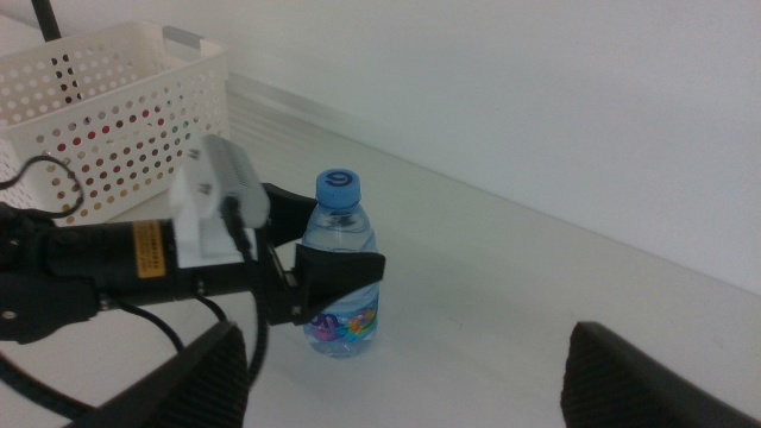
Relative to my gripper, is the bottle at (339,332) on the left or the right?
=> From what I can see, left.
how far do the fingers have to go forward to get to the bottle at (339,332)
Round it.
=> 10 inches in the pointing direction.
